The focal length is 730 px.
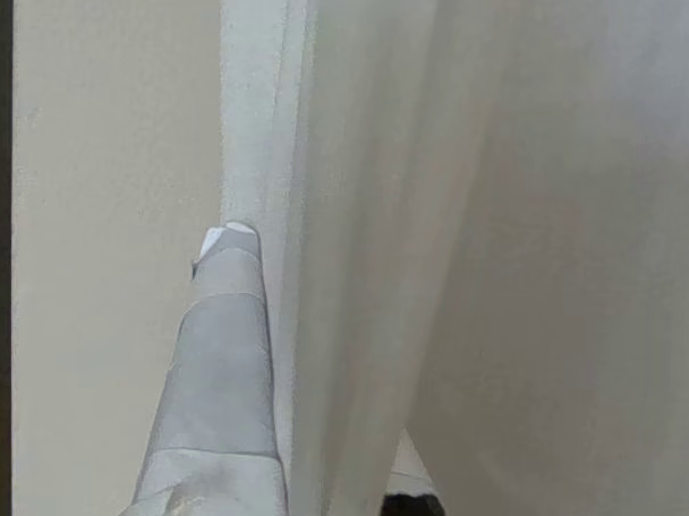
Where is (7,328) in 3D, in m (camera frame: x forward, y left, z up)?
(0.265, 0.131, -0.027)

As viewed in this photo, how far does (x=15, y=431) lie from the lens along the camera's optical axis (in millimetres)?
276

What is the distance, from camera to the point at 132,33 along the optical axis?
258 millimetres

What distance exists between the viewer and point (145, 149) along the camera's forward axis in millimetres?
267

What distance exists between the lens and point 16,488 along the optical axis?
0.923ft

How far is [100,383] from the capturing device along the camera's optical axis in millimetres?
279

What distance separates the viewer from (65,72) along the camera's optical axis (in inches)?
9.92

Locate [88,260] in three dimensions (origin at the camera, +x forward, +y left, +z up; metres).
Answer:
(0.268, 0.097, -0.001)

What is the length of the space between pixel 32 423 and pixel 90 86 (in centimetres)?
13.6

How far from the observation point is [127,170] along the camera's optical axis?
0.266 meters

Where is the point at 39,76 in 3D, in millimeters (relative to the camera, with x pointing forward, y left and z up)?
(250, 109, 66)

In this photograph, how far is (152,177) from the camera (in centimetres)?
27.0

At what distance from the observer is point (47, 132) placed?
25.4 centimetres
